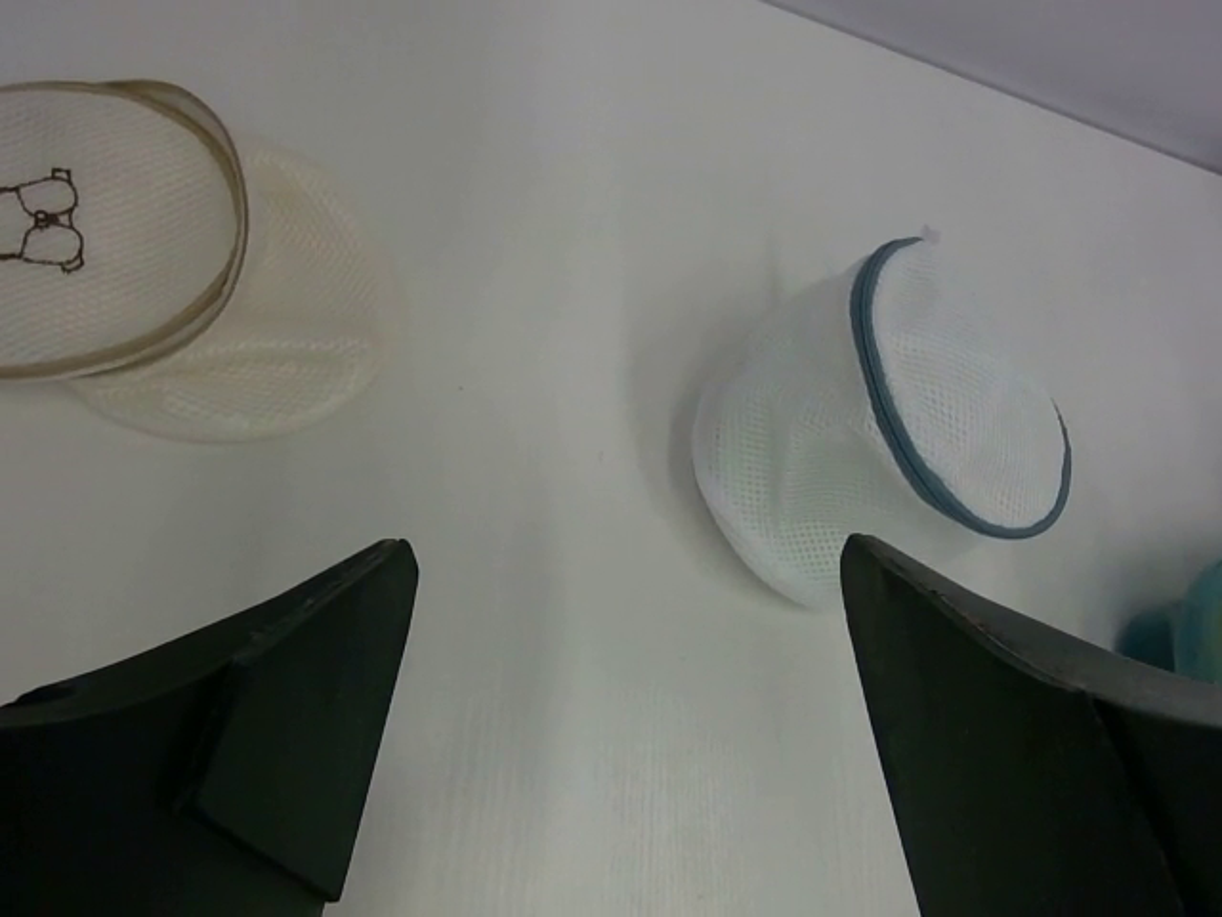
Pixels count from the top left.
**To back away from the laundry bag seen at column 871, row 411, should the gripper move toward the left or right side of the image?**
Left

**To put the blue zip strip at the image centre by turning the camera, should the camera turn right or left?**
Right

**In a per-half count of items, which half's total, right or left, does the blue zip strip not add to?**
Left

